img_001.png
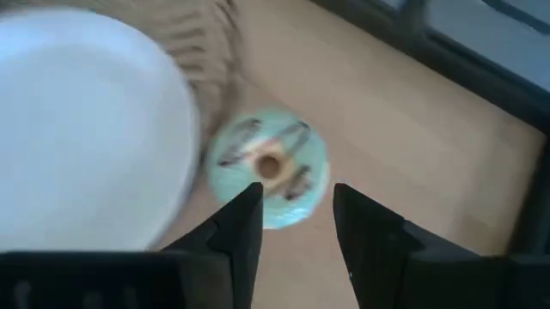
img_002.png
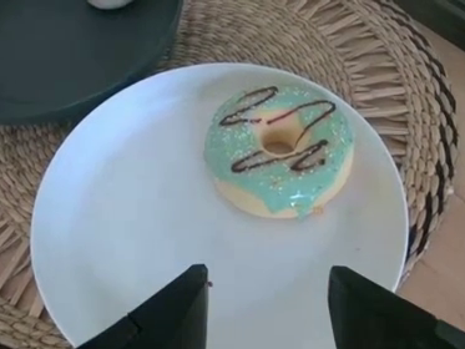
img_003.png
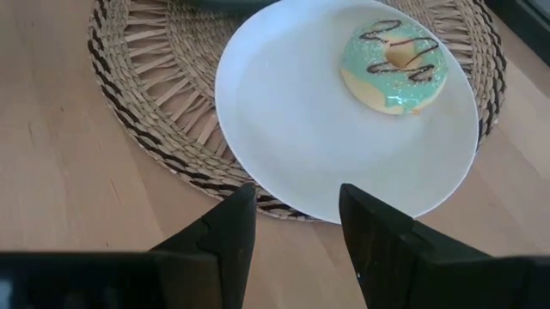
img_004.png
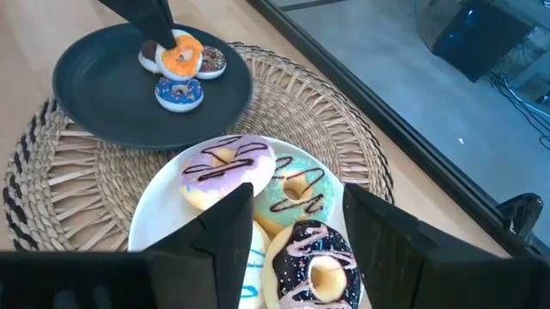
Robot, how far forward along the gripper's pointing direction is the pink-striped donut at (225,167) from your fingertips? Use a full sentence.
For the fingertips to be even with the pink-striped donut at (225,167), the arm must advance 10.0 cm.
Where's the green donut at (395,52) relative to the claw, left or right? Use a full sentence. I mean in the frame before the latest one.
To center on the green donut at (395,52), the arm must translate right.
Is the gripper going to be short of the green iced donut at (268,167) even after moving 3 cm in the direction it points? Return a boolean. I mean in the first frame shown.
true
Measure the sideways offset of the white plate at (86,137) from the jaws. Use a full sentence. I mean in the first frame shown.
The side offset from the fingertips to the white plate at (86,137) works out to 14.3 cm left.
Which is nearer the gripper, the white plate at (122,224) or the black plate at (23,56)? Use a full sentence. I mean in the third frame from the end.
Comparing the black plate at (23,56) with the white plate at (122,224), the fingertips are nearer to the white plate.
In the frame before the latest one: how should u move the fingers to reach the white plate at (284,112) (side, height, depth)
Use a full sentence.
Reaching the white plate at (284,112) means the fingers travel 0.4 cm left, 1.0 cm up and 11.8 cm forward.
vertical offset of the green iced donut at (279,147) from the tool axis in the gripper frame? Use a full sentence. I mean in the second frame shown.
In the end effector frame, the vertical misalignment between the approach axis and the green iced donut at (279,147) is 1.6 cm up.
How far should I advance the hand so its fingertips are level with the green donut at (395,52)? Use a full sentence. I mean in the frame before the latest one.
The green donut at (395,52) lies ahead of the gripper tips, along the gripper axis, by 13.9 cm.
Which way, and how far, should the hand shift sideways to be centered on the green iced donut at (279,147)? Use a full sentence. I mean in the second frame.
Compared with the fingertips, the green iced donut at (279,147) sits off to the side by 1.4 cm right.
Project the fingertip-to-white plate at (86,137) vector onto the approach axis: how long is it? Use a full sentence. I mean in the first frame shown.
Ignoring sideways offset, the white plate at (86,137) is ahead of the fingertips along the gripper's pointing direction by 9.0 cm.
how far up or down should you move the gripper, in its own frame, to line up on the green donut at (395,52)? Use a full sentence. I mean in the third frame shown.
For the arm to point straight at the green donut at (395,52), its up/down shift in the gripper's own frame is 5.4 cm up.
